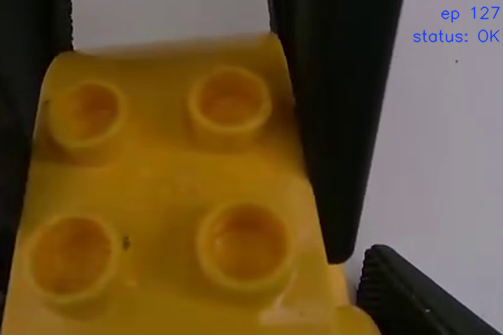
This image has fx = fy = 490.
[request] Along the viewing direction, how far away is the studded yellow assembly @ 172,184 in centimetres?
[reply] 5.4 centimetres
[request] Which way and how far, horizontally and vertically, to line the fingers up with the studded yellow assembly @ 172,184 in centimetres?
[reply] left by 0.4 centimetres and up by 4.1 centimetres
